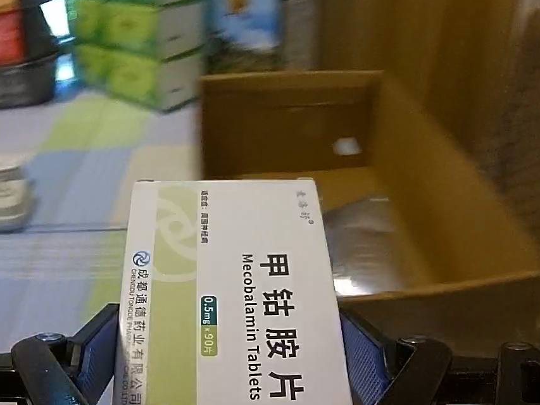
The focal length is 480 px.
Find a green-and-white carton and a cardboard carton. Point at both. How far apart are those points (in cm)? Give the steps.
Green-and-white carton: at (230, 354), depth ~ 12.6 cm
Cardboard carton: at (349, 131), depth ~ 55.0 cm
Gap across the image ~ 19.1 cm
Depth gap = 55.0 - 12.6 = 42.4 cm
Total distance = sqrt(gap across the image**2 + depth gap**2) = sqrt(19.1**2 + 42.4**2) = 46.5 cm
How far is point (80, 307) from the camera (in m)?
0.413
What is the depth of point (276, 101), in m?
0.519
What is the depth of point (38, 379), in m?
0.077
